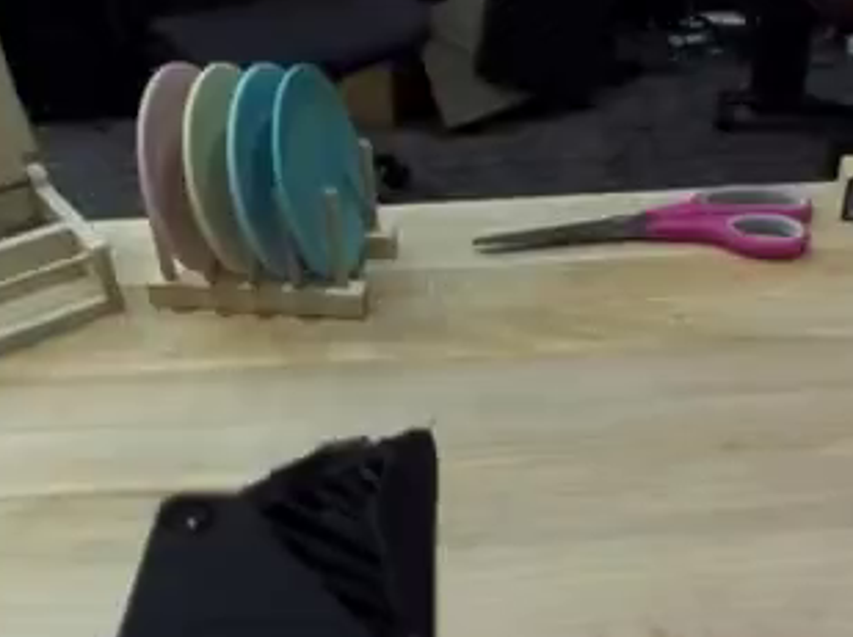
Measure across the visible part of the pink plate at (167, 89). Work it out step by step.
True span ≈ 10.0 cm
Edges: (163, 67), (180, 260)
Apparent span = √((180 - 163)² + (260 - 67)²) = 194 px
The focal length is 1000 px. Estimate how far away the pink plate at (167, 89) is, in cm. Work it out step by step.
Distance = focal length × true span / apparent span = 1000 × 10.0 / 194 = 51.5 cm
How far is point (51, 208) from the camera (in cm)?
59.7
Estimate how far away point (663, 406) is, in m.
0.48
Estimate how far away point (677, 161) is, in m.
2.71
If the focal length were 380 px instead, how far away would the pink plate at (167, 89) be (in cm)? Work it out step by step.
Distance = focal length × true span / apparent span = 380 × 10.0 / 194 = 19.6 cm
